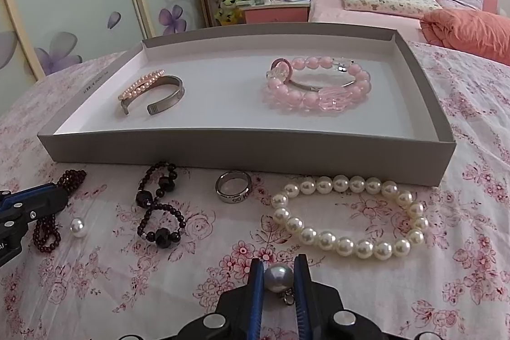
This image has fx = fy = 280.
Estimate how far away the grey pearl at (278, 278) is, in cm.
12.1
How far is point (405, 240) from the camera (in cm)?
12.4
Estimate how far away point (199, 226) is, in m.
0.148
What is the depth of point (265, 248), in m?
0.137
